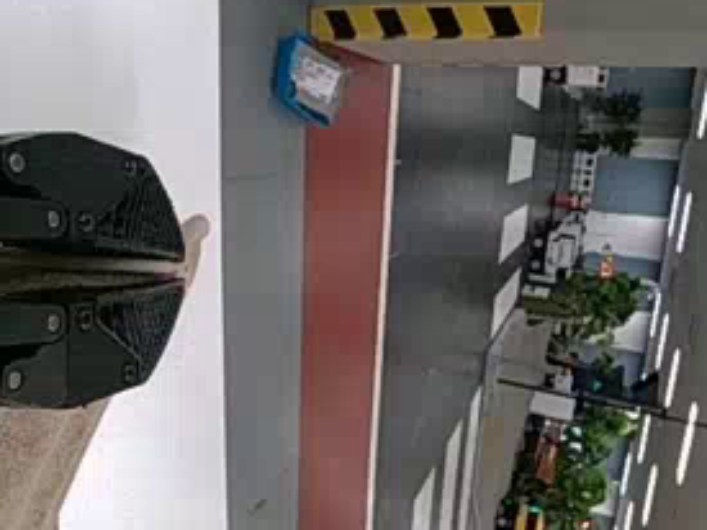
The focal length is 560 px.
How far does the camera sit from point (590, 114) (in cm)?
1365.0

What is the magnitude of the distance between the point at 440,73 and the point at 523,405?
791.3 cm

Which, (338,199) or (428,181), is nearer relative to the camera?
(338,199)

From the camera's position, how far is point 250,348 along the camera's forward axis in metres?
1.95

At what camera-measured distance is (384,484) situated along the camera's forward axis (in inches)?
143.88

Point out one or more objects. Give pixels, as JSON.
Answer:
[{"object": "towel", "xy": [6, 477]}]

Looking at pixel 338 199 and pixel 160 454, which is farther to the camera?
pixel 338 199

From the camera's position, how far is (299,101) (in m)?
1.87

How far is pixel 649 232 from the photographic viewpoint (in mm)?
14067

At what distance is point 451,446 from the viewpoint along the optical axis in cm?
536.8

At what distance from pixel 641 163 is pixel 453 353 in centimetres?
1140.1

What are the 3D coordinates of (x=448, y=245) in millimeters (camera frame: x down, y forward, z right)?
(-147, 4276, 735)

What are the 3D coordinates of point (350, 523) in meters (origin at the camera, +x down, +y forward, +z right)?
(1.490, 3.184, -0.012)

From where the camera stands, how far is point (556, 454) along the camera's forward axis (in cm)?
1129.8

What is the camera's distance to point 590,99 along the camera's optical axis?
1356.0 centimetres

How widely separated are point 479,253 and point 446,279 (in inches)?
45.39

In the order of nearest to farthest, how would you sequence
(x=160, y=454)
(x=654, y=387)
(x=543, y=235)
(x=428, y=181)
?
(x=160, y=454)
(x=428, y=181)
(x=654, y=387)
(x=543, y=235)

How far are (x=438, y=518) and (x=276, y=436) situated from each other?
11.909ft
